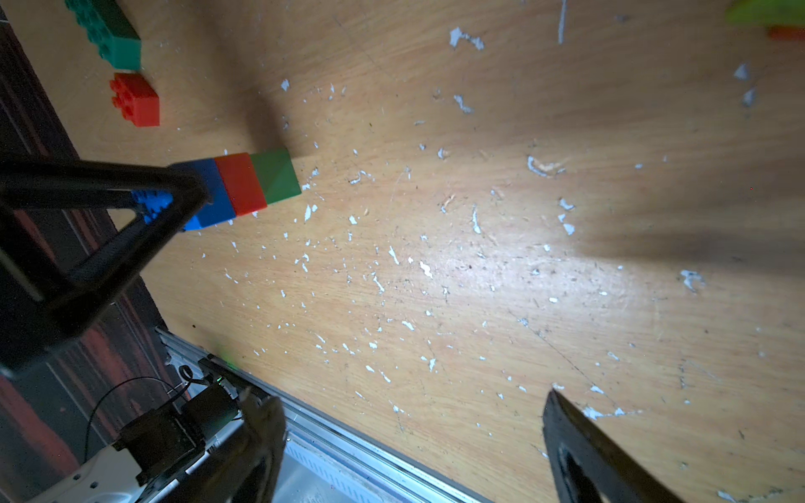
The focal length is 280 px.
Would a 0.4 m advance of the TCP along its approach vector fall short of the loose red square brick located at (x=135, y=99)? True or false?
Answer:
false
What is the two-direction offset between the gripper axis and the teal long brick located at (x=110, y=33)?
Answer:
25.4 cm left; 13.4 cm up
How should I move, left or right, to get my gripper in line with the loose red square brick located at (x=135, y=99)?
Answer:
left
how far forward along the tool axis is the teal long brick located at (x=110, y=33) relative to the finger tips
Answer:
22.4 cm
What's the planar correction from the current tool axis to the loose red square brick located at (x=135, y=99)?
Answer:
25.2 cm left; 8.8 cm up
